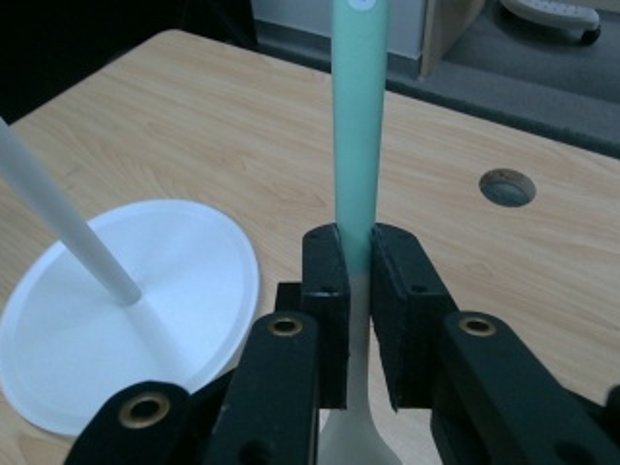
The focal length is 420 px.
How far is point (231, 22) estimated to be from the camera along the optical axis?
1.433 m

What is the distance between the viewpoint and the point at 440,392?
0.076m

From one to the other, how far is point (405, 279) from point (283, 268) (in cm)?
27.9

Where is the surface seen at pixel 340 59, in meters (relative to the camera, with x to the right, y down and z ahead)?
(0.006, -0.033, 0.079)

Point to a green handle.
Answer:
(359,117)

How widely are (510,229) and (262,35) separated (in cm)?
165.6

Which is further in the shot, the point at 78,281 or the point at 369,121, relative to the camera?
the point at 78,281

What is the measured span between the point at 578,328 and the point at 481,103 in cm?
123.8

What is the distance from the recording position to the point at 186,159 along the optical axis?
45.4 cm

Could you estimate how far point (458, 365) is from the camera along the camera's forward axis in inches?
2.55

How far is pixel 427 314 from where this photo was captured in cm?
7.6

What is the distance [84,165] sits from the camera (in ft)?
1.524

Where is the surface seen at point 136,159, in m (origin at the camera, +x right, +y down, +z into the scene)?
(-0.189, -0.079, 0.462)

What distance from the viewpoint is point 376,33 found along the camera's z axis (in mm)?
76

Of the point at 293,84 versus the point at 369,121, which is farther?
the point at 293,84

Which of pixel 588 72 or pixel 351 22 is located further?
pixel 588 72

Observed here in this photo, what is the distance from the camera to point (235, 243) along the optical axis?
362mm

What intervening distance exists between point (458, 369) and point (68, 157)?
1.691 feet
